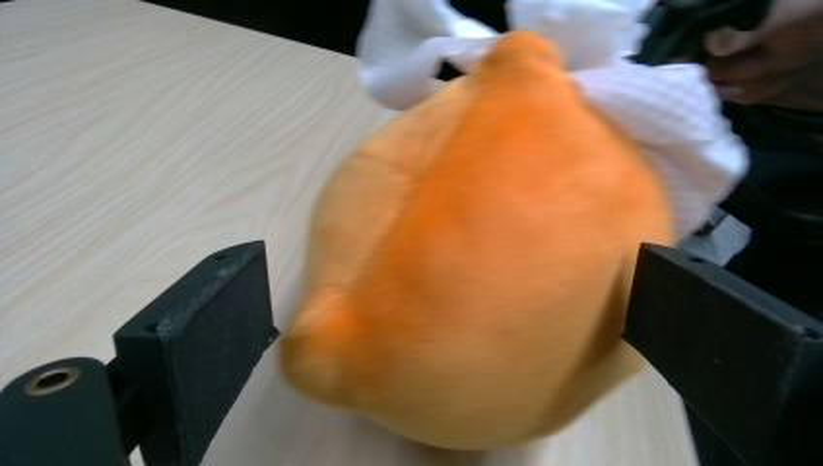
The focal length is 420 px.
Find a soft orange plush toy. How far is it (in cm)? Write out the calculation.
Position in the image: (492, 206)
Edges: (369, 140), (578, 412)
Span in the image = √((578 − 369)² + (412 − 140)²) = 343 px
Physical span ≈ 8.3 cm
Distance from the camera = focal length × physical span ÷ span in the image = 420 × 8.3 ÷ 343 = 10.2 cm
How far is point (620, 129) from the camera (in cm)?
11.1
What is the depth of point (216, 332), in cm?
7.4
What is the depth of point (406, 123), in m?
0.097
